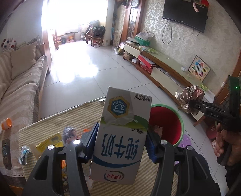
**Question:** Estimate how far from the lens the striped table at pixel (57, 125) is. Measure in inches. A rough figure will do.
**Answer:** 12 in

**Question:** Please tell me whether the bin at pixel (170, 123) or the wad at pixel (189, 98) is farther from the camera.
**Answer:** the bin

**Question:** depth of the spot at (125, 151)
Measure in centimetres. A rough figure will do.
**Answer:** 8 cm

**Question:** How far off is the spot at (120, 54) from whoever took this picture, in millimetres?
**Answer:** 2044 mm

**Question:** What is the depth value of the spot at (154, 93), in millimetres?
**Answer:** 1209 mm

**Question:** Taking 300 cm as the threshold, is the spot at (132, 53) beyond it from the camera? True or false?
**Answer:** false

